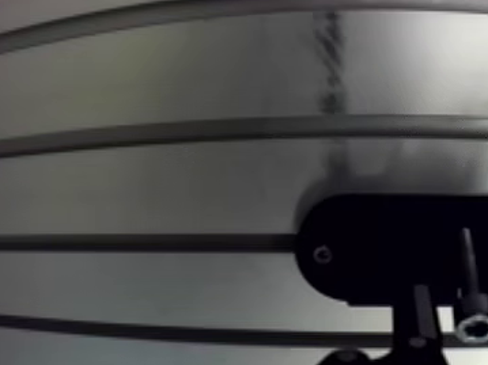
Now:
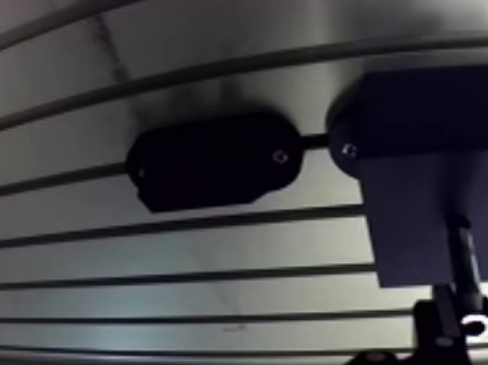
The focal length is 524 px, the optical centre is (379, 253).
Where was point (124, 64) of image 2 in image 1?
[344, 90]
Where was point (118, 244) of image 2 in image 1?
[219, 353]
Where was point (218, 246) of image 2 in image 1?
out of view
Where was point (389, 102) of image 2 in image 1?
out of view
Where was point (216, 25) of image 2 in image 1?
out of view
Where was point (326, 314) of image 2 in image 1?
out of view
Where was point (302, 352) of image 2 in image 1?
out of view
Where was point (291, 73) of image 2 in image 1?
out of view
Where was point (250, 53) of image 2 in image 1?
out of view
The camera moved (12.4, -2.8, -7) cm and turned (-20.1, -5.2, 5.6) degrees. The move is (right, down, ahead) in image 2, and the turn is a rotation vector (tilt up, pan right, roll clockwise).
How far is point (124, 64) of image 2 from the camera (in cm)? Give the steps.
Same point in image 1: (344, 90)
Lens distortion: too large to triangulate
Depth by eye ≈ 23.1 cm
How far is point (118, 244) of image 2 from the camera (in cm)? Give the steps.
Same point in image 1: (219, 353)
Lens distortion: too large to triangulate
Depth by eye ≈ 33.0 cm
